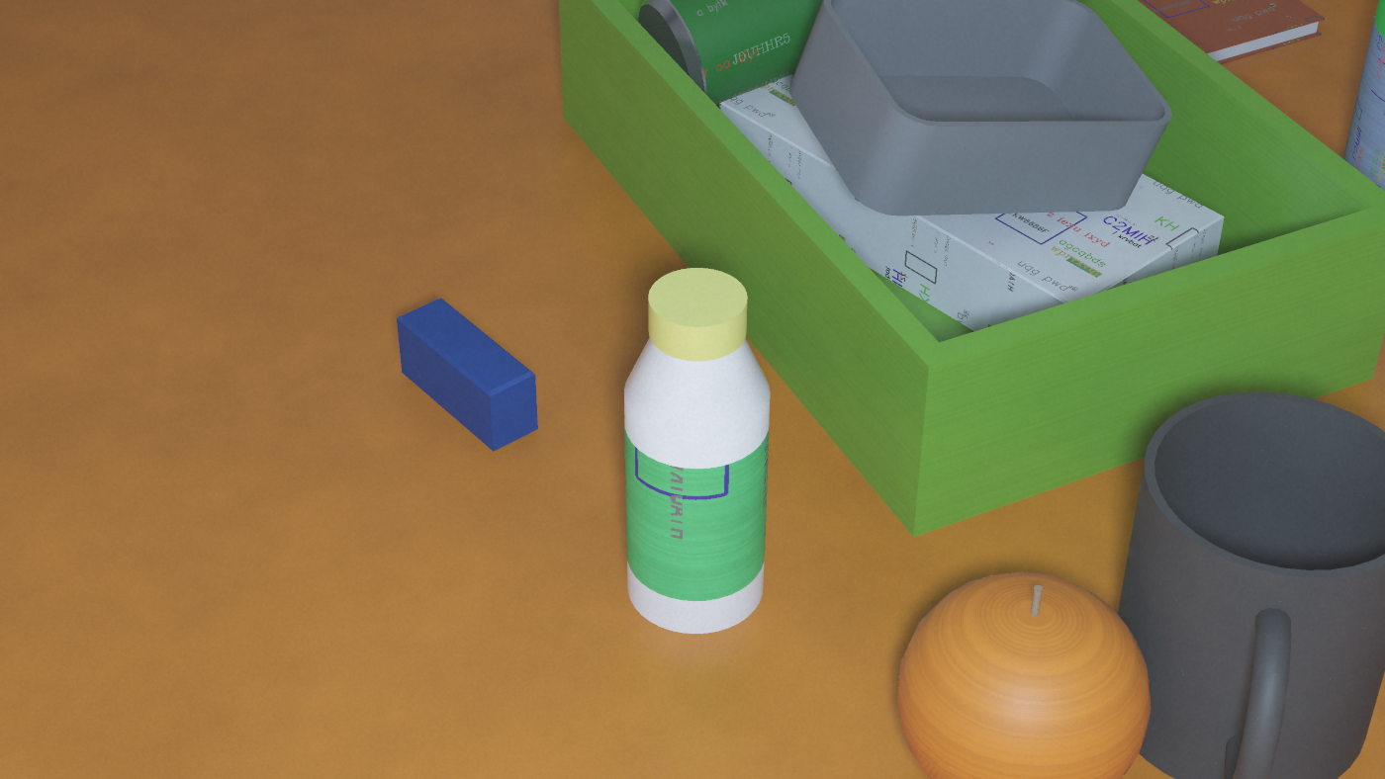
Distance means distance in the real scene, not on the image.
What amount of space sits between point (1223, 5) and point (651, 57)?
31.5 centimetres

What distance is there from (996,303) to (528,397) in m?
0.180

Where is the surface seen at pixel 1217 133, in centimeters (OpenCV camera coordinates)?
(20.4, -9.9, 87.6)

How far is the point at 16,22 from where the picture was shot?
104.7cm

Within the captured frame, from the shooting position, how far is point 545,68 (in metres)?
1.017

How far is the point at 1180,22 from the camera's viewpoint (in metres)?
1.034

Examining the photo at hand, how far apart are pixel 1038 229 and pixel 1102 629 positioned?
0.779 feet

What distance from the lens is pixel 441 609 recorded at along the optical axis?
2.455ft

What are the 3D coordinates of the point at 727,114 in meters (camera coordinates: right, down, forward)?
(0.014, -0.112, 0.920)

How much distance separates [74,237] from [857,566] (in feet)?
1.184

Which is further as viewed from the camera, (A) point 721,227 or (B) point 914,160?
(A) point 721,227

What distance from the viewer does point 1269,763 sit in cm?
62.5

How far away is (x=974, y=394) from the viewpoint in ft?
2.454

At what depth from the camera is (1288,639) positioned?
0.627 m

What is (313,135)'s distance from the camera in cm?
97.3

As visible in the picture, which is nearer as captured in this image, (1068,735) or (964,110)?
(1068,735)

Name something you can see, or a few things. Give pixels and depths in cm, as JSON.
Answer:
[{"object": "tray", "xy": [977, 84], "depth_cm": 89.1}, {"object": "bottle", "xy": [696, 458], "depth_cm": 69.2}]

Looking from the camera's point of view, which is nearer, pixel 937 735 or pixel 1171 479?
pixel 937 735
